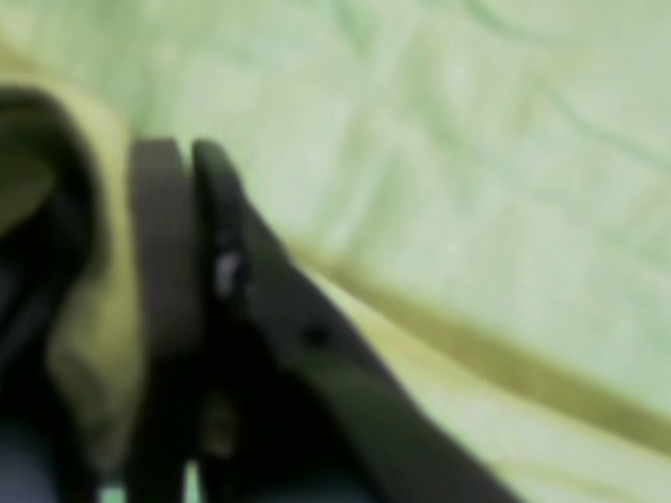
Measured from the camera, the spot at pixel (124,182) is 11.0 centimetres away.
In camera coordinates, the spot at pixel (38,129) has a depth of 12.6 centimetres.
The spot at pixel (38,347) appears at a camera distance of 9.0 centimetres.
